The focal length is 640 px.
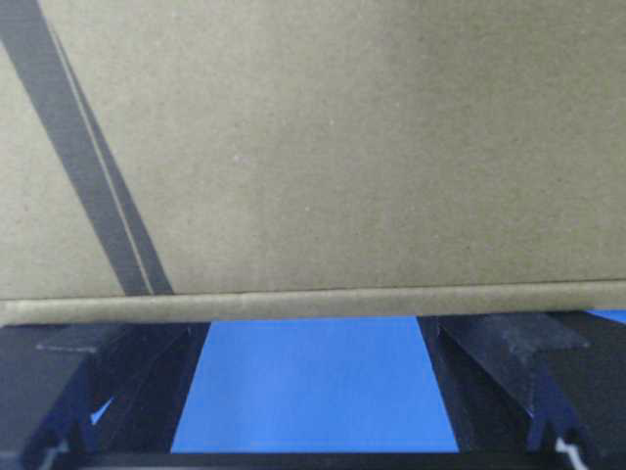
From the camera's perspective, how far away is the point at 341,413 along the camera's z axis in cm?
26.2

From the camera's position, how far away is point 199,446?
26.3cm

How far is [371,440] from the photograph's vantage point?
0.266 metres

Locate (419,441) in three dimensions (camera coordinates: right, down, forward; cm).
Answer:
(4.5, 8.1, 26.2)

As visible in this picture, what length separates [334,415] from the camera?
262 millimetres

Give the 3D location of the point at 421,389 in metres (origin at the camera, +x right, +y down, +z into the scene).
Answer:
(0.046, 0.059, 0.260)

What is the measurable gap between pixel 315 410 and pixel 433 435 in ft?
0.164

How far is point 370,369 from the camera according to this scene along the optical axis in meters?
0.258

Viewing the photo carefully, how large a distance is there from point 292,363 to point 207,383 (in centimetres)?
3.5

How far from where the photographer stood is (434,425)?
0.262 metres

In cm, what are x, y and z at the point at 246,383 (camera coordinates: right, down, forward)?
(-2.5, 5.6, 25.7)

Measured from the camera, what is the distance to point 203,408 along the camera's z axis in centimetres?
25.8

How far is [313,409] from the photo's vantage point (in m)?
0.261

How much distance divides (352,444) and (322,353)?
0.043 meters

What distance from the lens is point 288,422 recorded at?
0.860ft
